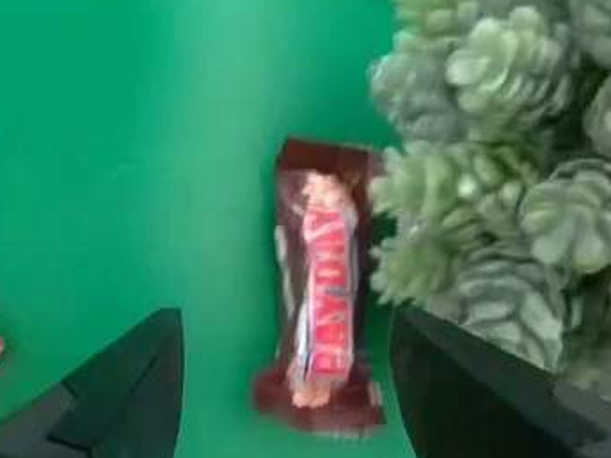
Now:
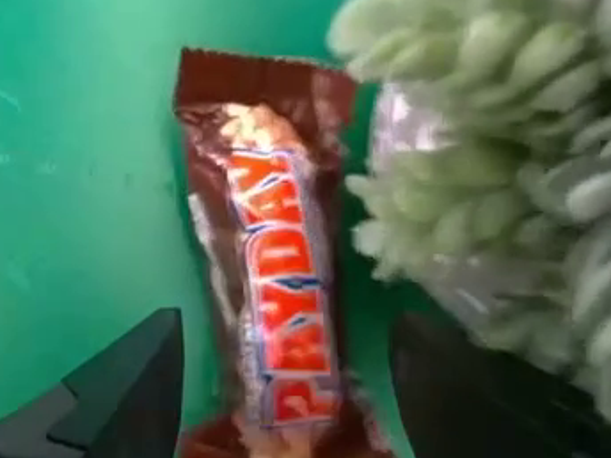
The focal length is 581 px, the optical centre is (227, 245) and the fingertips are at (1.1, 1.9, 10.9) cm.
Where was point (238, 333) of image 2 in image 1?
[296, 318]
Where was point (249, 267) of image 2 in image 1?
[309, 280]
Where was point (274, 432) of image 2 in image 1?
[309, 382]
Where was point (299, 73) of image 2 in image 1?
[358, 156]
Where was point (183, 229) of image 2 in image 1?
[267, 248]
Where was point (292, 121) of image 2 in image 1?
[350, 186]
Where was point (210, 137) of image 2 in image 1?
[295, 193]
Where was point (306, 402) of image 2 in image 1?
[332, 366]
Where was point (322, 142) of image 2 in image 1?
[365, 203]
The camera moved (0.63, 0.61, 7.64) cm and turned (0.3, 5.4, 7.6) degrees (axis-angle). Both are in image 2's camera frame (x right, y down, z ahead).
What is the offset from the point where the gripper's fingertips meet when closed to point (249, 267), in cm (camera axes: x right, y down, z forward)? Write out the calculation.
Same point in image 1: (309, 280)
Lens distortion: small
With the camera's turn undone = (309, 280) rotated by (-0.3, -5.4, -7.6) degrees = (258, 275)
Disparity in x = 258 - 249 = 9 px, too small to triangulate
Estimated depth ≈ 11.4 cm
Right of the camera = (x - centre x) * depth / focal length = (249 - 227) * 11.4 / 581 = 0.4 cm
Down from the camera = (y - centre y) * depth / focal length = (267 - 245) * 11.4 / 581 = 0.4 cm
From the fingertips = (right, down, depth) - fingertips = (0.4, 0.4, 11.4) - (1.1, 1.9, 10.9) = (-0.7, -1.5, 0.5) cm
Between the fingers? maybe
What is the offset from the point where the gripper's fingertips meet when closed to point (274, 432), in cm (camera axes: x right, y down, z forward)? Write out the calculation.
Same point in image 1: (309, 382)
Lens distortion: small
With the camera's turn undone = (309, 382) rotated by (-0.3, -5.4, -7.6) degrees = (271, 375)
Disparity in y = 375 - 432 = -57 px
Pixels from centre = 375 - 245 = 130 px
Depth = (focal length * move down - pixels from centre * move ahead) / disparity = (581 * 0.61 - 130 * 7.64) / (-57) = (354.41 - 993.2) / (-57) = -638.79 / (-57) = 11.2 cm
Right of the camera = (x - centre x) * depth / focal length = (274 - 227) * 11.2 / 581 = 0.9 cm
Down from the camera = (y - centre y) * depth / focal length = (432 - 245) * 11.2 / 581 = 3.6 cm
From the fingertips = (right, down, depth) - fingertips = (0.9, 3.6, 11.2) - (1.1, 1.9, 10.9) = (-0.2, 1.7, 0.3) cm
Between the fingers? maybe
